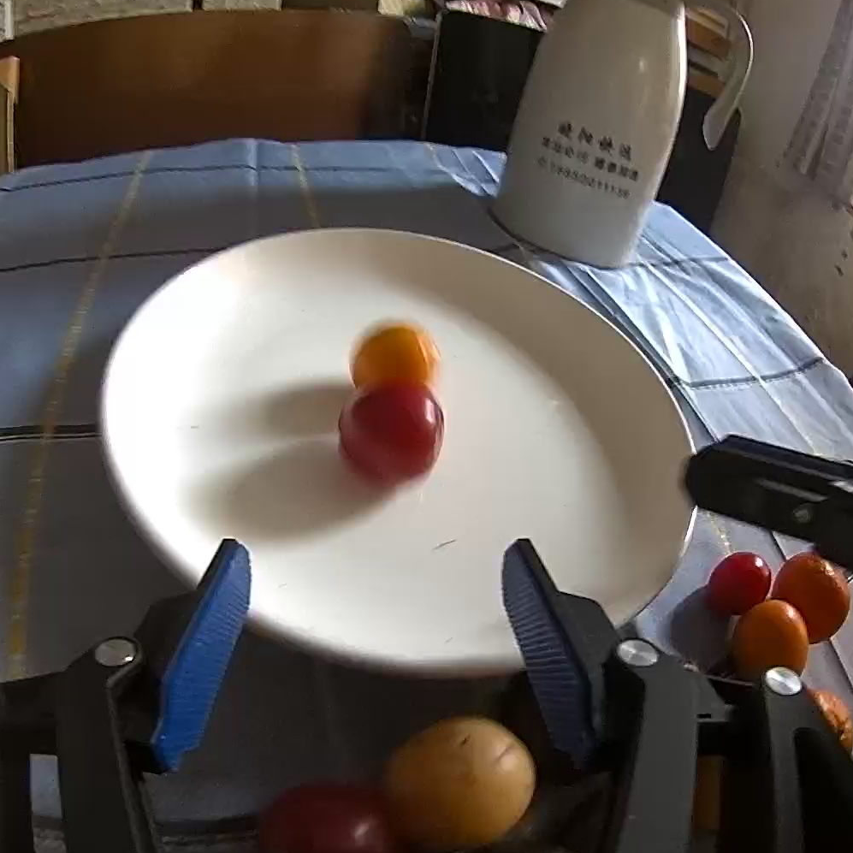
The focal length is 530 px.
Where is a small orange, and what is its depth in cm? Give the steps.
Pixel: (396, 354)
Edge pixels: (351, 359), (437, 353)
Apparent size = sqrt((437 - 351)^2 + (359 - 353)^2) = 86 px
Actual size ≈ 3.6 cm
Distance from the camera = focal length * actual size / apparent size = 530 * 3.6 / 86 = 22.2 cm
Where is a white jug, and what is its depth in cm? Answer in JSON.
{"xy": [597, 115], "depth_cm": 32.7}
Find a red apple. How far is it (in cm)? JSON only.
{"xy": [392, 431], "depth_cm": 18.6}
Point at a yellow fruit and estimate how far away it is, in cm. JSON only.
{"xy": [460, 782], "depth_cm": 11.1}
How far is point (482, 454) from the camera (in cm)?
22.7
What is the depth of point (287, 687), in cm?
15.2
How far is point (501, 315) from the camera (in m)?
0.30
